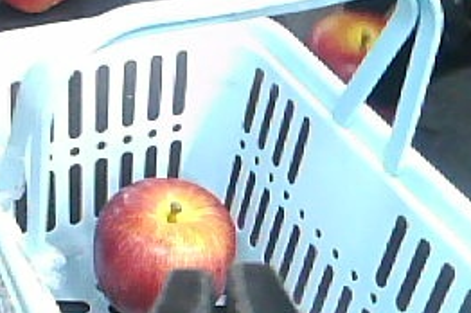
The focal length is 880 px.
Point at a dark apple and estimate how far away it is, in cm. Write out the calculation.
Location: (162, 223)
Opposite edges: (94, 263), (231, 221)
Size in the image = √((231 − 94)² + (263 − 221)²) = 143 px
True size ≈ 7.8 cm
Depth = focal length × true size ÷ size in the image = 880 × 7.8 ÷ 143 = 48.0 cm
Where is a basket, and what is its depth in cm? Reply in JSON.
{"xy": [198, 89], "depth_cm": 52.0}
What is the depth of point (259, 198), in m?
0.516
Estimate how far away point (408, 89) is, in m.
0.382
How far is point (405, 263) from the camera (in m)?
0.416
